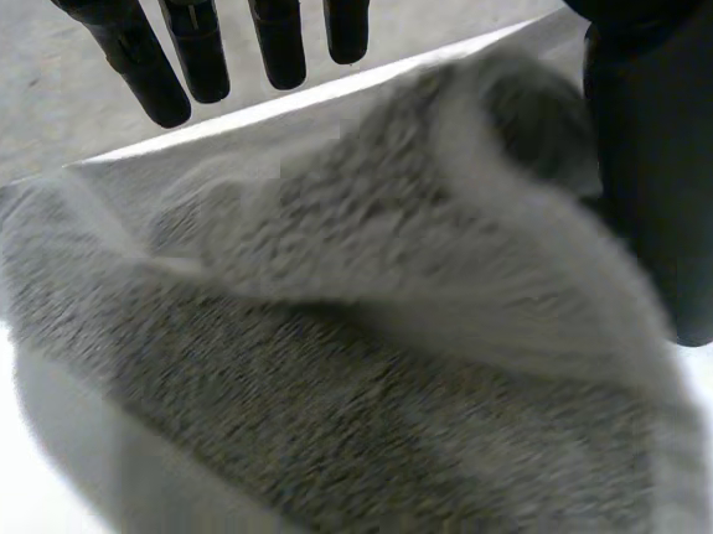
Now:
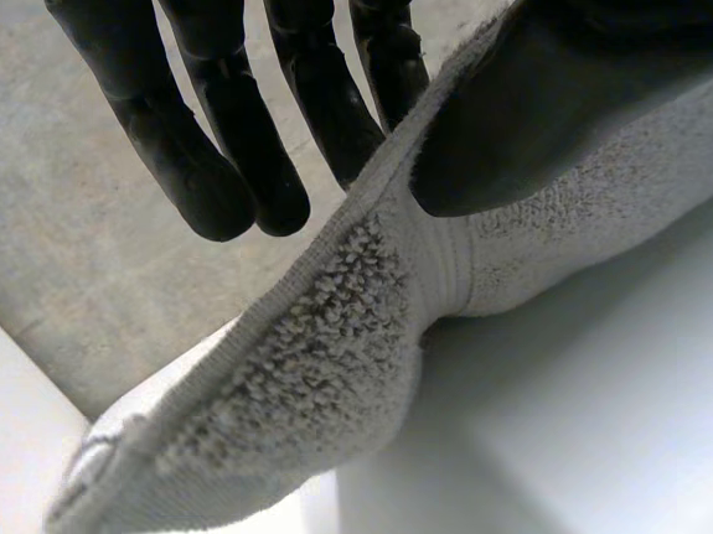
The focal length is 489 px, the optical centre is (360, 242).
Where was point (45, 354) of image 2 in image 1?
out of view
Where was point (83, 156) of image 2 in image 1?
out of view
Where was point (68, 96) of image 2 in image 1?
out of view
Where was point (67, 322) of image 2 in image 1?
out of view
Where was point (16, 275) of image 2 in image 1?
out of view
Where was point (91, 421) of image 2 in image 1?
out of view
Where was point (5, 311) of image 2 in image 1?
out of view
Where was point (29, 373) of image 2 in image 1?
out of view
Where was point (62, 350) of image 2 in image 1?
out of view
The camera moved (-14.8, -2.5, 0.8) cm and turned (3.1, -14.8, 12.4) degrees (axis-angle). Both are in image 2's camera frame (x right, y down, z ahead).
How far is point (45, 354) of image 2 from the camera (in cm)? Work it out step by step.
Same point in image 1: out of view, so can't triangulate
Depth by eye ~ 59.1 cm
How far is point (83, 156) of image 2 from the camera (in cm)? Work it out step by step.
Same point in image 1: out of view, so can't triangulate
Depth by eye ~ 57.0 cm
